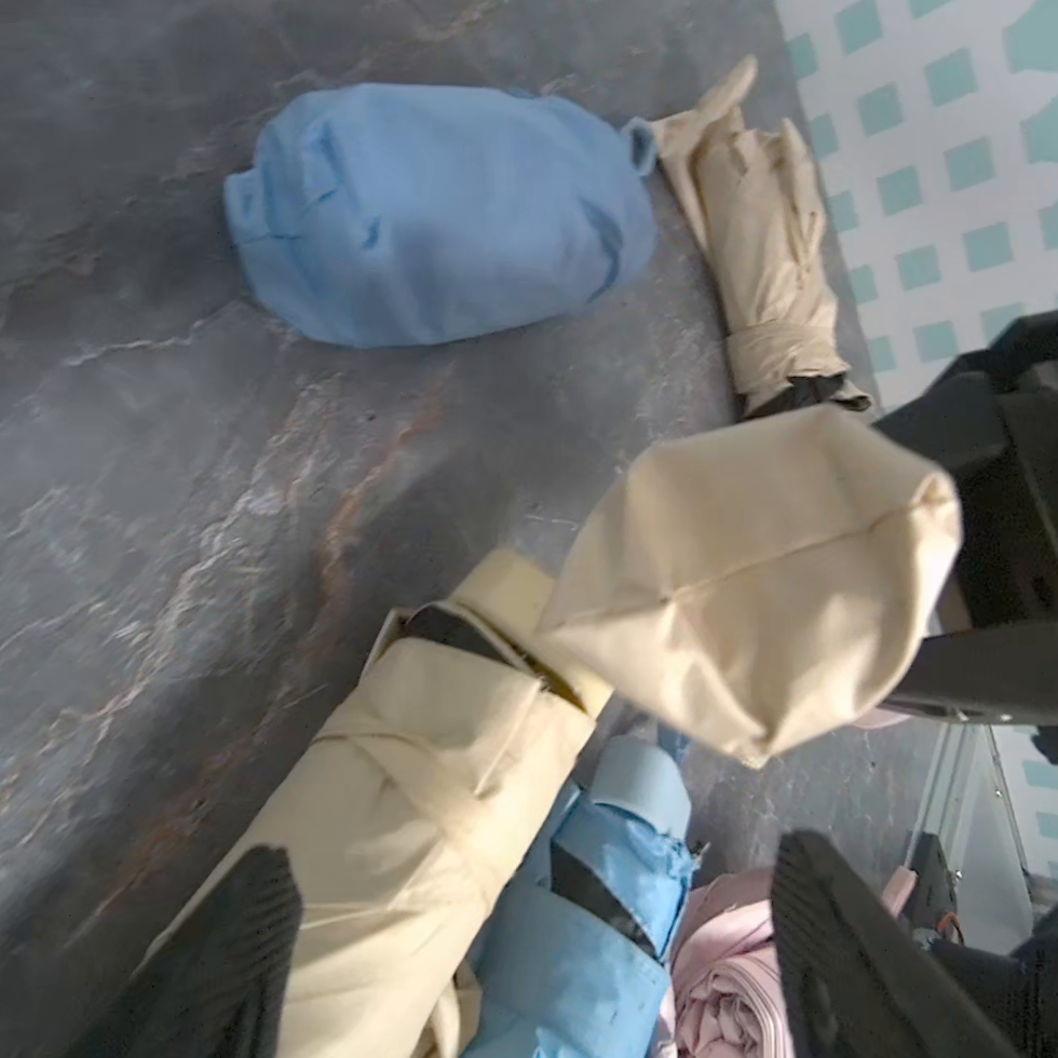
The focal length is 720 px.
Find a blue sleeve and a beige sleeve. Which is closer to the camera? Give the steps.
Blue sleeve: pixel (444, 209), depth ≈ 19.3 cm
Beige sleeve: pixel (746, 593), depth ≈ 12.2 cm
Compare the depths: 12.2 < 19.3
Closer to the camera: beige sleeve
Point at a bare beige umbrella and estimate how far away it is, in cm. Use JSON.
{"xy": [422, 825], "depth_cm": 16.1}
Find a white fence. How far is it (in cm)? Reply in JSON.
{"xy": [930, 220], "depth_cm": 56.9}
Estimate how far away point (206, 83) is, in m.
0.203
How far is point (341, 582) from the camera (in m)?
0.214
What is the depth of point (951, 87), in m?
0.528
